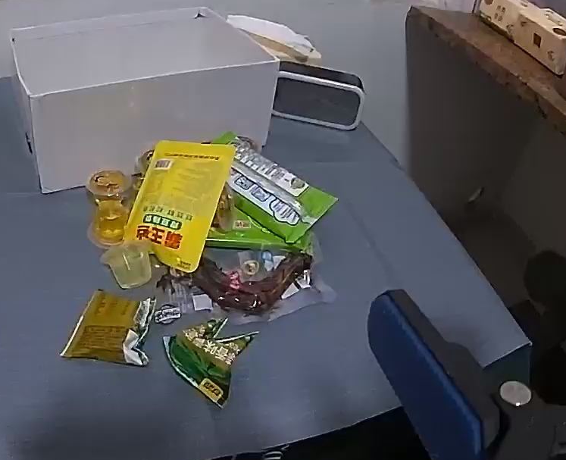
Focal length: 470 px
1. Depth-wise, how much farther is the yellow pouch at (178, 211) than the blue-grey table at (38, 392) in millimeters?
111 mm
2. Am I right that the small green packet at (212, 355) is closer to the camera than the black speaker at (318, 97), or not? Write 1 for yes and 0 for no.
1
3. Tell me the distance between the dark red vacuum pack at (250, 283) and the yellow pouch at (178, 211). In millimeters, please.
91 mm
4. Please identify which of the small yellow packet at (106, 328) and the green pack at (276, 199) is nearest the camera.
The small yellow packet
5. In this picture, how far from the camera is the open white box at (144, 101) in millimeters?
441 mm
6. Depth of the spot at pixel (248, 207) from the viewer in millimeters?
462 mm
